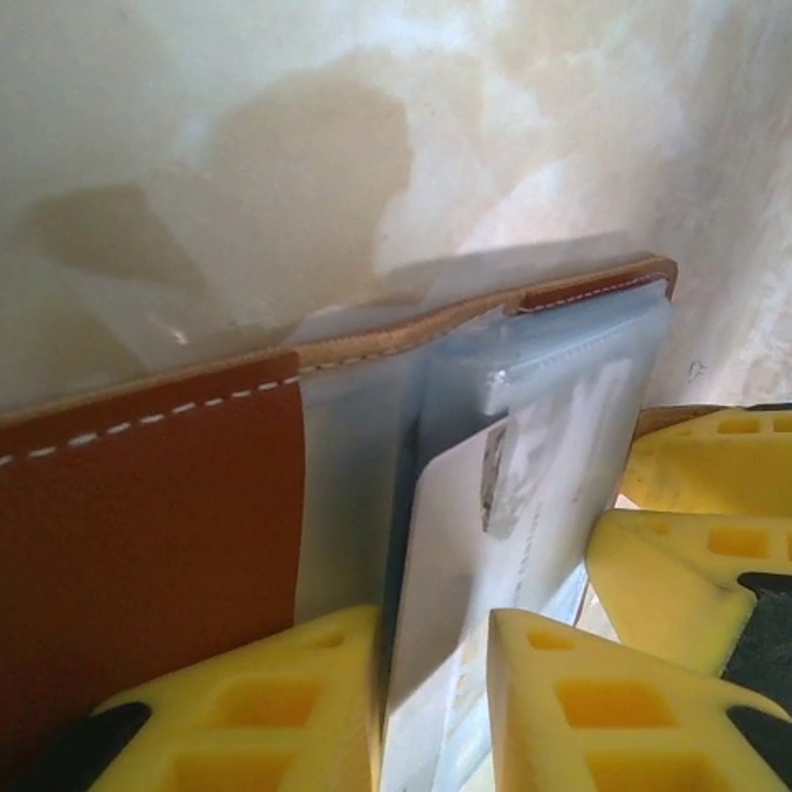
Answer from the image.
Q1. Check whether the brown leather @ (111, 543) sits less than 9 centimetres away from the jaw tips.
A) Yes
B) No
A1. A

